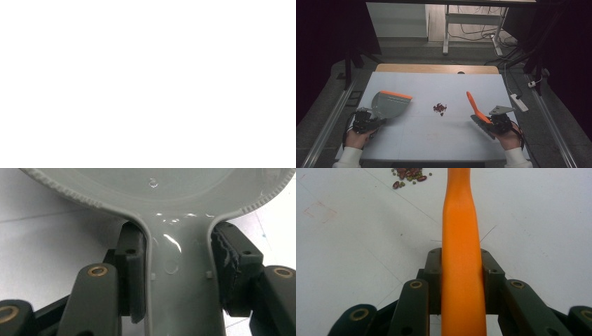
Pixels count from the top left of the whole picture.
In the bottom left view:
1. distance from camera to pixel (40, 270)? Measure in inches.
4.8
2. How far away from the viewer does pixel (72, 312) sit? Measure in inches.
2.4
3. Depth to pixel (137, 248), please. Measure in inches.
3.4
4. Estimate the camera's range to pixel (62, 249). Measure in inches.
5.0
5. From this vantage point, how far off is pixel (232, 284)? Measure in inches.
3.2
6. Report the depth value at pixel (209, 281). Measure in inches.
3.7
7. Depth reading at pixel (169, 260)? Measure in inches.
3.9
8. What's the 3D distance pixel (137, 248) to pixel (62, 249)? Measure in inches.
2.4
